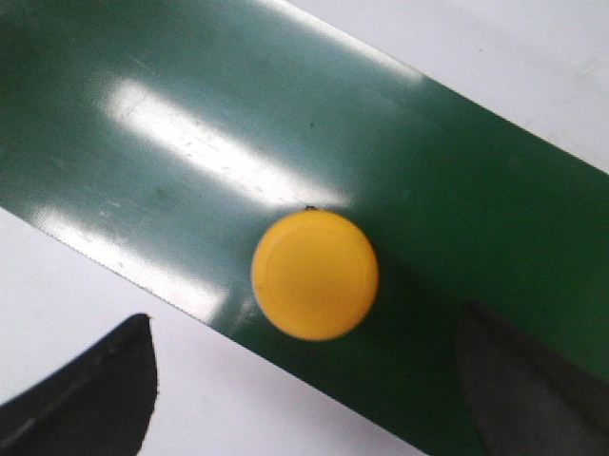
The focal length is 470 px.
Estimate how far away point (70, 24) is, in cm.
22.3
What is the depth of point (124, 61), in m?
0.22
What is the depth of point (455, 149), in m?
0.21
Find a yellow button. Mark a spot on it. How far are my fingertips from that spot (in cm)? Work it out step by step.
Where the fingertips would meet: at (313, 345), depth ~ 11.7 cm
Yellow button: at (314, 266), depth ~ 15.1 cm
Ahead = object depth - fingertip depth = 15.1 - 11.7 = 3.4 cm
Right of the fingertips ~ 0.1 cm
Down from the fingertips ~ -1.6 cm
Distance = sqrt(ahead**2 + right**2 + down**2) = sqrt(3.4**2 + 0.1**2 + (-1.6)**2) = 3.8 cm
